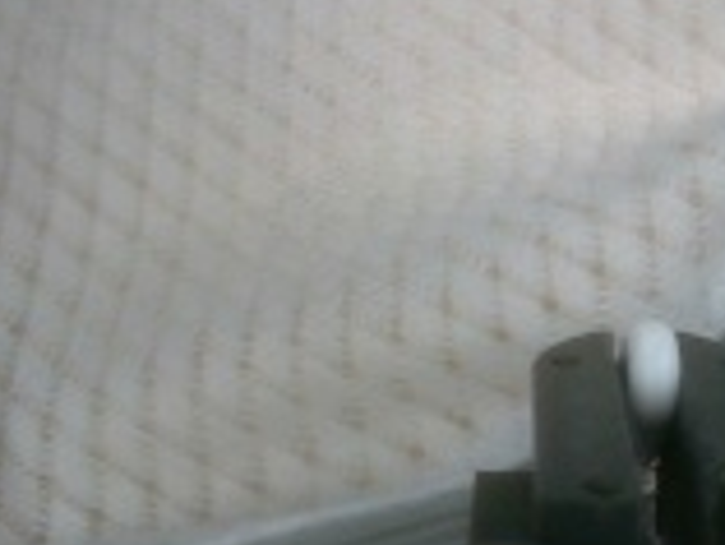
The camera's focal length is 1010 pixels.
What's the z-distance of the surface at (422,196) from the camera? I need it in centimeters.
Roughly 13.7cm.
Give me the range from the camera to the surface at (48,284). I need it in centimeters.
The surface at (48,284) sits about 14.4cm away.
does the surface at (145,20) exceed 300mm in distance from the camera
No.
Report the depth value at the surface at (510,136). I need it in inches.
It's 5.4in away.
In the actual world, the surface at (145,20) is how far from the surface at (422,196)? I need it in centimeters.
My estimate is 4.9cm.
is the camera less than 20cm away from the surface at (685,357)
Yes.
